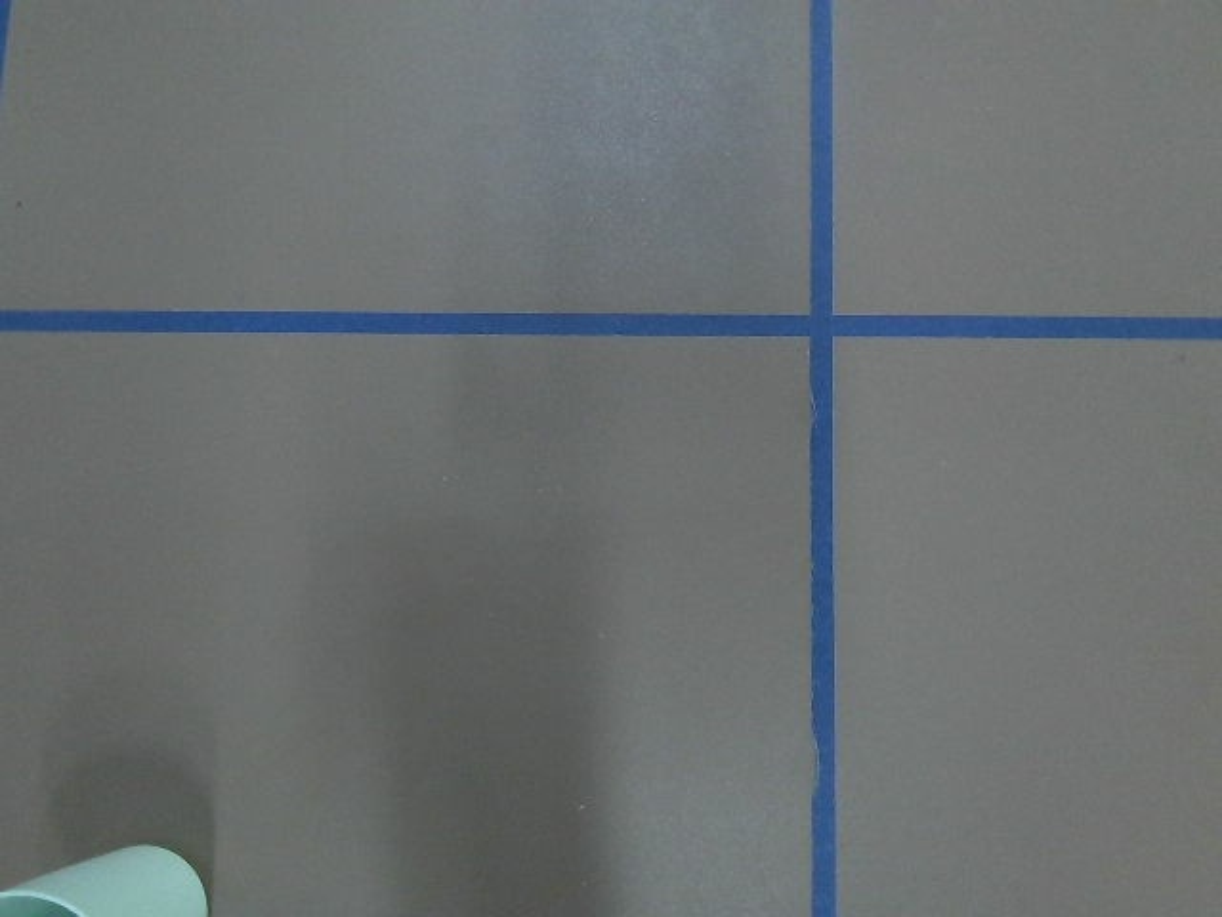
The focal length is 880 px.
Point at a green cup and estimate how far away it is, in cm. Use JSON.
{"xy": [134, 879], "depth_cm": 34.9}
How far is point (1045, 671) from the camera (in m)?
0.39
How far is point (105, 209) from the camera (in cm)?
41.9
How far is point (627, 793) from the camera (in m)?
0.39
